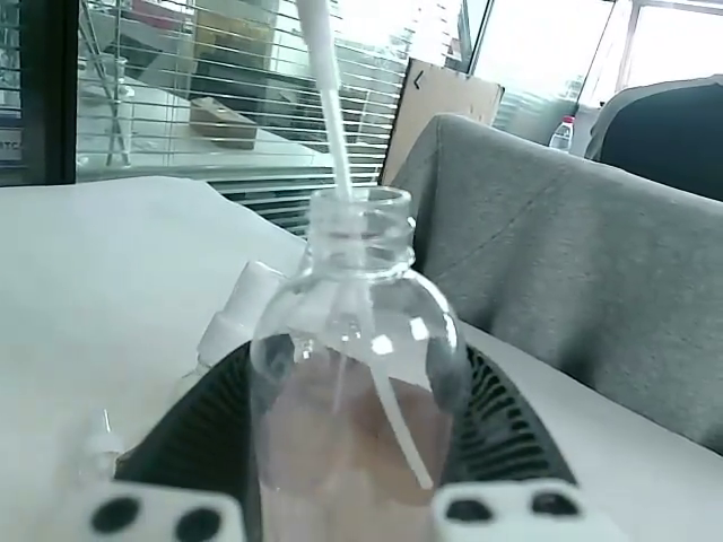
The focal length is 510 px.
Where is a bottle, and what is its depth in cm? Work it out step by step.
Position in the image: (359, 367)
Opposite edges: (251, 364), (468, 364)
Apparent size = 468 - 251 = 217 px
Real size ≈ 4.8 cm
Distance = focal length * real size / apparent size = 510 * 4.8 / 217 = 11.3 cm
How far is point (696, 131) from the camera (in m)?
0.67
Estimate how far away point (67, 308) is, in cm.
37.9
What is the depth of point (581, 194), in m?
0.43
